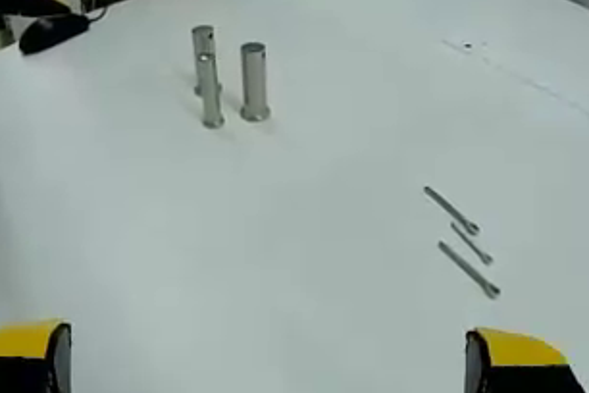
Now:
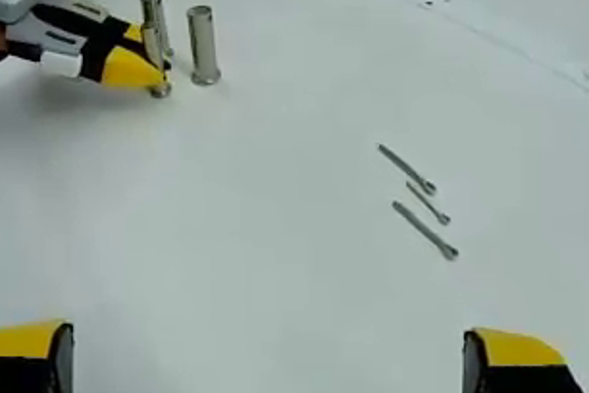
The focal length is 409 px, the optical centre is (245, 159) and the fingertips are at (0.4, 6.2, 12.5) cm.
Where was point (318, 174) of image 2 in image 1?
[366, 212]
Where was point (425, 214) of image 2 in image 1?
[469, 253]
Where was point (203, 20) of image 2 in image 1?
[255, 57]
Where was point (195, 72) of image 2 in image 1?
[244, 107]
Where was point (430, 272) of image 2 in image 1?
[464, 305]
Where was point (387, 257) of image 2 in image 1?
[432, 294]
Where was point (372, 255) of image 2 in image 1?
[418, 292]
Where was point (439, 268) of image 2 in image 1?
[479, 304]
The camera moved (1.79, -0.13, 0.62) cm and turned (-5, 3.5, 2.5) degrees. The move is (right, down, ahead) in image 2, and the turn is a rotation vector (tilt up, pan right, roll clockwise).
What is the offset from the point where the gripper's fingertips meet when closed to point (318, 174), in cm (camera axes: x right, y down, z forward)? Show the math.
Match in image 1: (366, 212)
Lens distortion: too large to triangulate
Depth by eye ≈ 26.5 cm
Right of the camera = (x - centre x) * depth / focal length = (318 - 245) * 26.5 / 409 = 4.7 cm
Down from the camera = (y - centre y) * depth / focal length = (174 - 159) * 26.5 / 409 = 1.0 cm
Offset = (right, down, depth) - fingertips = (4.7, 1.0, 26.5) - (0.4, 6.2, 12.5) = (4.3, -5.2, 14.0) cm
Is that point where the fingertips would close? no
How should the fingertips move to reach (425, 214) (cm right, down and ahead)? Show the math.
Match in image 1: (469, 253)
Lens distortion: too large to triangulate
Depth by eye ≈ 23.9 cm
Right of the camera ≈ 11.4 cm
Down from the camera ≈ 3.4 cm
Offset = (right, down, depth) - fingertips = (11.4, 3.4, 23.9) - (0.4, 6.2, 12.5) = (11.0, -2.8, 11.4) cm
Is that point where the fingertips would close? no
